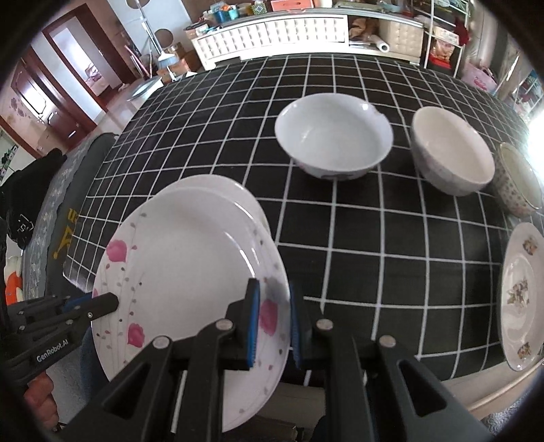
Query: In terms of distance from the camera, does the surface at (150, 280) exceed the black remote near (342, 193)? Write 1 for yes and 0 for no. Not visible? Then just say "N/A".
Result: N/A
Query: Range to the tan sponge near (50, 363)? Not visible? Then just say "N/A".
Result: N/A
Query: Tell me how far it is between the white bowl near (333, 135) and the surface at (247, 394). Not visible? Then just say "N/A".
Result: 0.247 m.
